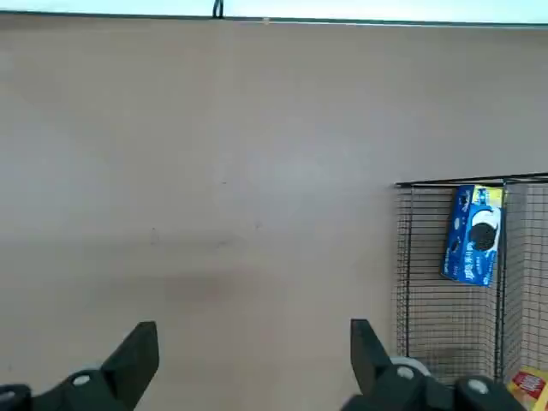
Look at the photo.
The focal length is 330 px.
[request] What's the end-to-end length of the blue snack box? A rough figure will do.
[reply] It comes to about 7 inches.
[request] What's the distance to the blue snack box from the camera position? A rough figure will do.
[reply] It's about 23 inches away.
